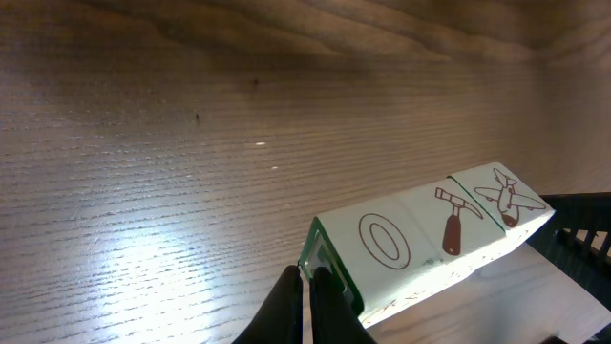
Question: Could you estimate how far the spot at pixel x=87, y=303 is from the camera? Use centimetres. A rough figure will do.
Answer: Approx. 16 centimetres.

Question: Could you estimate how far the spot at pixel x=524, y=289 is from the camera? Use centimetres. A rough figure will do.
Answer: Approx. 39 centimetres.

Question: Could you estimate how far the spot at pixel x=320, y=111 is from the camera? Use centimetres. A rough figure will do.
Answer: Approx. 20 centimetres.

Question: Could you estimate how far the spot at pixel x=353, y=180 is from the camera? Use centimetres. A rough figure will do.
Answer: Approx. 22 centimetres.

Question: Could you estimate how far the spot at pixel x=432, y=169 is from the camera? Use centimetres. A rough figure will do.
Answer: Approx. 26 centimetres.

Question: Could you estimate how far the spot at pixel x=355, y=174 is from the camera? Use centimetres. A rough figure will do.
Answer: Approx. 22 centimetres.

